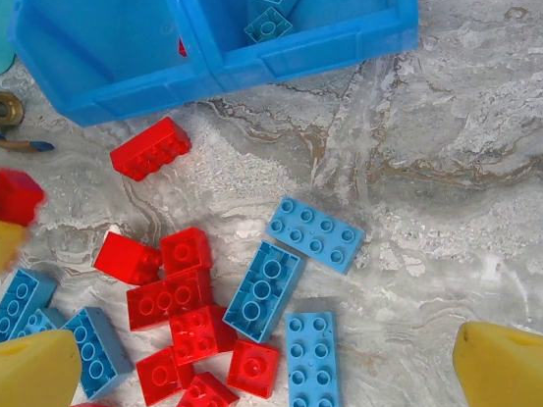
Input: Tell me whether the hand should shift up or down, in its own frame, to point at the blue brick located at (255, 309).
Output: It's down in the gripper's frame.
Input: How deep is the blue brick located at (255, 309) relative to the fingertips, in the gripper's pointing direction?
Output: Estimated 14.5 cm.
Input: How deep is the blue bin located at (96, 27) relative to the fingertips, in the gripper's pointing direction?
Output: Estimated 36.0 cm.
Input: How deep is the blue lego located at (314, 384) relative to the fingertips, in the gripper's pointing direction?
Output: Estimated 9.8 cm.
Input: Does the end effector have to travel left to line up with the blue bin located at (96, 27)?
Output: yes
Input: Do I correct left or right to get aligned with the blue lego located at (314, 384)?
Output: For the blue lego located at (314, 384), it's right.
